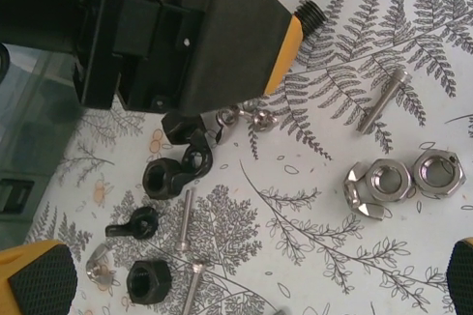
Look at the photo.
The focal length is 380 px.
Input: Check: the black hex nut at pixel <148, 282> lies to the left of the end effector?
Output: Yes.
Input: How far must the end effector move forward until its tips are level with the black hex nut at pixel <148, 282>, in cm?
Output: 9.0 centimetres.
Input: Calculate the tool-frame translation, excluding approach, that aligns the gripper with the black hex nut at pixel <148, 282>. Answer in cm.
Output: Left by 6.7 centimetres, down by 11.4 centimetres.
